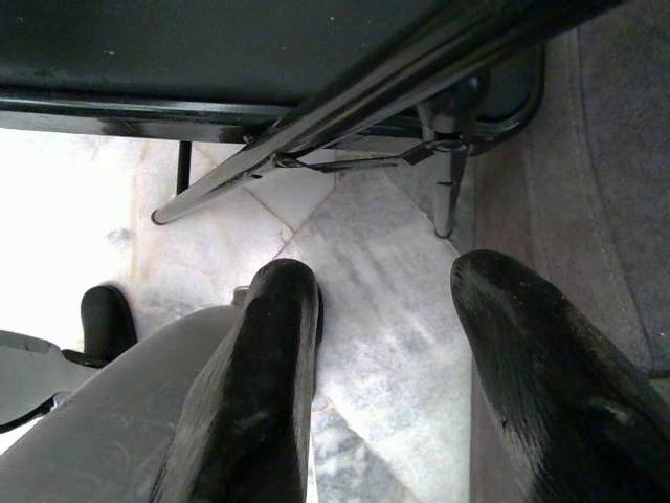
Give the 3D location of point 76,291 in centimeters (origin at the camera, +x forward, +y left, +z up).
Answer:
(62.3, 38.3, -6.6)

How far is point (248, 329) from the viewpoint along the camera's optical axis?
6.8cm

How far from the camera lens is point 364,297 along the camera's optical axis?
62.8 cm

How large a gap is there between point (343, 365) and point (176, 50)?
1.621 ft

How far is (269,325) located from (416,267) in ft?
1.88

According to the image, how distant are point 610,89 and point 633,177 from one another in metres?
0.06

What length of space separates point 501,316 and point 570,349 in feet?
0.05

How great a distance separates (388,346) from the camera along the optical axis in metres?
0.62

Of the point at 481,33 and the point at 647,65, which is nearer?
the point at 481,33

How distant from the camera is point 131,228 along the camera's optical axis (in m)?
0.62

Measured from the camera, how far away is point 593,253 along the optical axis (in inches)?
10.51

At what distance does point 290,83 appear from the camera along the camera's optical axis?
232 millimetres

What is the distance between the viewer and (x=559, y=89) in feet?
0.89

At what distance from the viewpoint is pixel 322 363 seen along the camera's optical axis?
629 mm

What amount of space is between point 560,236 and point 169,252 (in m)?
0.52

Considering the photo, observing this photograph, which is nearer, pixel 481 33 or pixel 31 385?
pixel 481 33

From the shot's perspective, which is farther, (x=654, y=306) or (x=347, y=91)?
(x=654, y=306)

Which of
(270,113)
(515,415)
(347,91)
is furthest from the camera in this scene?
(270,113)

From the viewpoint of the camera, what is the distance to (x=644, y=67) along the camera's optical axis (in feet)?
0.81

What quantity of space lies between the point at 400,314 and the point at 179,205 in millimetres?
344

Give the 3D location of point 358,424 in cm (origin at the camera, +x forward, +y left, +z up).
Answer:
(62.1, -3.5, -26.2)

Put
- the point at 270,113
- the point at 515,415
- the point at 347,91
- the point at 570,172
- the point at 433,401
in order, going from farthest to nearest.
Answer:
the point at 433,401 → the point at 570,172 → the point at 270,113 → the point at 347,91 → the point at 515,415

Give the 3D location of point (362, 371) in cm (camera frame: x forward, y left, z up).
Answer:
(62.4, -4.1, -18.3)
